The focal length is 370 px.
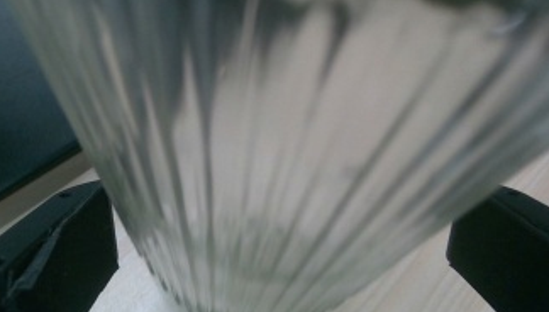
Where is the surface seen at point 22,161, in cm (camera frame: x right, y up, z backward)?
(-14.3, -0.3, -19.8)

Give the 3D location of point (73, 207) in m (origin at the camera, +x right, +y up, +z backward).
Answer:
(-0.041, -0.011, -0.072)

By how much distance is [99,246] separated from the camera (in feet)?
0.26

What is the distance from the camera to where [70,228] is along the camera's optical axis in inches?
2.70

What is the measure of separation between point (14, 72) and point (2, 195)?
0.09m

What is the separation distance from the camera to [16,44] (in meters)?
0.24

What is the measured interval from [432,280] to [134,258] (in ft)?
0.54

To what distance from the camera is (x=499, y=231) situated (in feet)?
0.26

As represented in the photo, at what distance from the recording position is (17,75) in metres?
0.23

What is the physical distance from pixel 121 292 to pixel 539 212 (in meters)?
0.18

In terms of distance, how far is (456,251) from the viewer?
0.09 metres

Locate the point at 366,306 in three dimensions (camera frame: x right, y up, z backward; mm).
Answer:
(49, -80, -196)

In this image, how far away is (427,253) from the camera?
0.22 metres

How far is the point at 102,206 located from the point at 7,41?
0.24 m

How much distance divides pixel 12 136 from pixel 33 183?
31 mm

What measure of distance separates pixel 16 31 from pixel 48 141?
4.17 inches

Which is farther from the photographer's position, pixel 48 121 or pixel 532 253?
pixel 48 121

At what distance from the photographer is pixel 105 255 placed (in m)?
0.08

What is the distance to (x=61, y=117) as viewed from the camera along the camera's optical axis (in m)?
0.22
